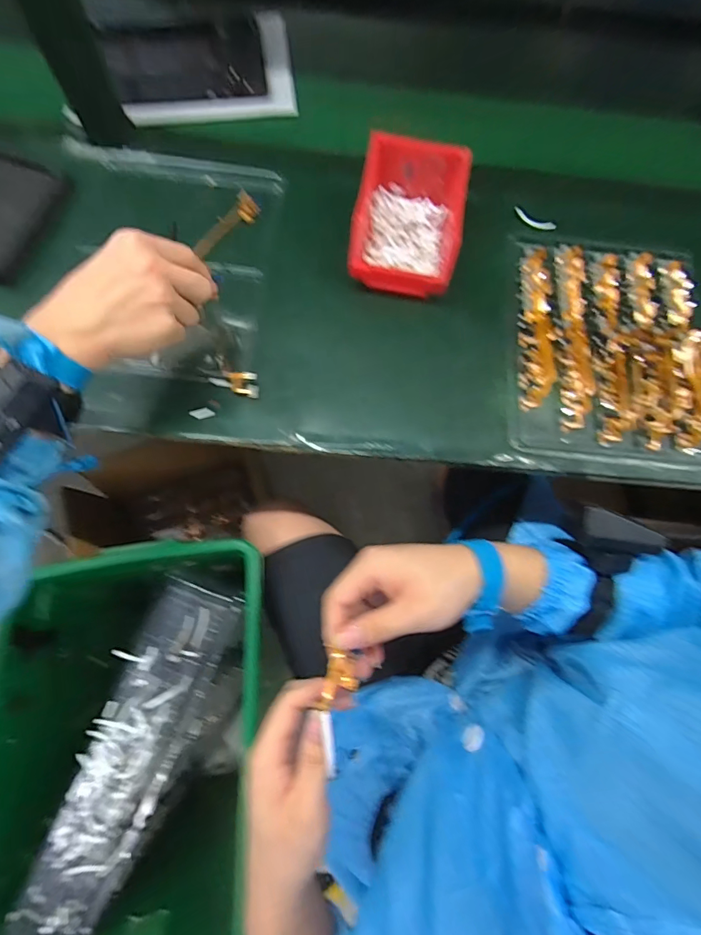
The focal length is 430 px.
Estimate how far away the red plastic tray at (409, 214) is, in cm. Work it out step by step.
Endpoints: (423, 140), (395, 294)
True span: about 17.1 cm
Span in pixels = sqrt((423 - 395)^2 + (294 - 140)^2) = 157 px
Depth = focal length * true span / span in pixels = 430 * 17.1 / 157 = 46.8 cm
